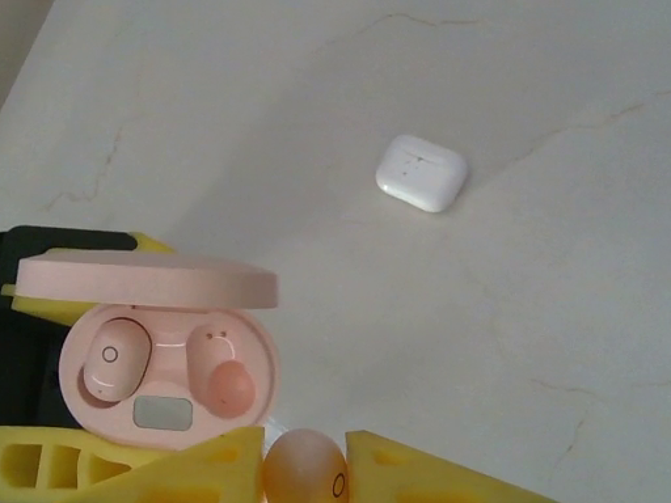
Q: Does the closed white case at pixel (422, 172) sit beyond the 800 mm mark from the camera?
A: No
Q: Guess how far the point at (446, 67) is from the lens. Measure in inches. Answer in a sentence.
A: The depth of the point at (446, 67) is 15.2 in.
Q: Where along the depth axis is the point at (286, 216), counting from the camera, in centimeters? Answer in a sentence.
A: The point at (286, 216) appears at a camera distance of 41.3 cm.
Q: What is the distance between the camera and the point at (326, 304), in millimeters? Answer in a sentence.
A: The point at (326, 304) has a depth from the camera of 387 mm.
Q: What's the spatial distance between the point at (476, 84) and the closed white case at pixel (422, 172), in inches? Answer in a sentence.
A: The segment joining the point at (476, 84) and the closed white case at pixel (422, 172) has a length of 3.1 in.
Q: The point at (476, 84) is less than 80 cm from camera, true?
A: Yes
